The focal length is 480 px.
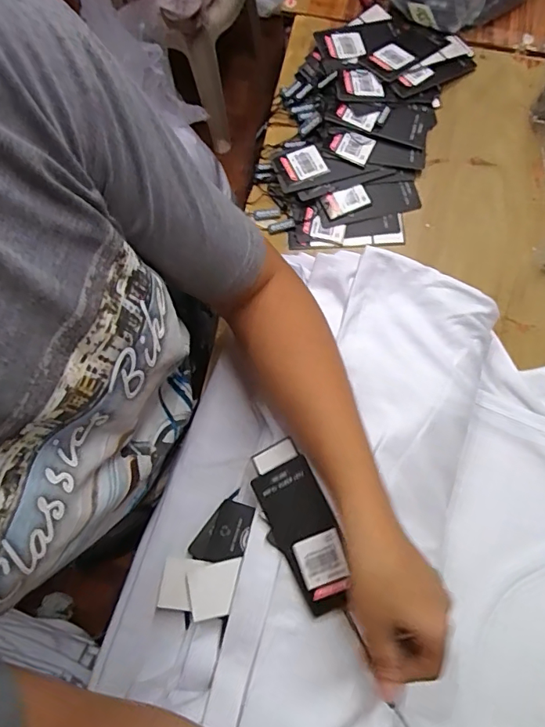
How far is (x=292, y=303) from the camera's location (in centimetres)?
33.9

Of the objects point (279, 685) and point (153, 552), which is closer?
point (279, 685)

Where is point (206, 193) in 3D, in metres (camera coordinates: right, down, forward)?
(-0.039, -0.101, 0.285)

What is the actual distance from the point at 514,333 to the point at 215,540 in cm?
34.8

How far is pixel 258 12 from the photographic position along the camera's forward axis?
1590mm

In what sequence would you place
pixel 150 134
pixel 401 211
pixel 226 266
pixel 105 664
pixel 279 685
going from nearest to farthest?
pixel 150 134, pixel 226 266, pixel 279 685, pixel 105 664, pixel 401 211

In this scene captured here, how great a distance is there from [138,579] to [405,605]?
23.7cm

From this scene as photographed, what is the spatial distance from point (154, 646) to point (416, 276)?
37.4 cm

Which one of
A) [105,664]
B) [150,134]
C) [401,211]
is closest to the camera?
[150,134]

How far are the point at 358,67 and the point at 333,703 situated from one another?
0.592 meters

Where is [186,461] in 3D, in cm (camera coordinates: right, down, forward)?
(-7.6, 8.7, 42.4)

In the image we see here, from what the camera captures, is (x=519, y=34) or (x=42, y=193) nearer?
(x=42, y=193)

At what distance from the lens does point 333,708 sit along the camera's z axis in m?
0.340

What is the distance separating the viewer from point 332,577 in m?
0.347

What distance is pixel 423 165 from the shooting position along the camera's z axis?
1.663 ft

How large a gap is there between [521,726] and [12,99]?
1.793ft

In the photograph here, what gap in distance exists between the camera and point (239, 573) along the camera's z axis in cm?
37.9

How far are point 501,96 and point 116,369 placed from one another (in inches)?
20.97

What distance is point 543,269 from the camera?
487mm

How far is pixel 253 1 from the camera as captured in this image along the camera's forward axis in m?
1.518

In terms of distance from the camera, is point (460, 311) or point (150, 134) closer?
point (150, 134)

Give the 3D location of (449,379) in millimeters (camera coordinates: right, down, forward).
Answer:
(143, 13, 386)

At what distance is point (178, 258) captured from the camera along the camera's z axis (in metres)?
0.295
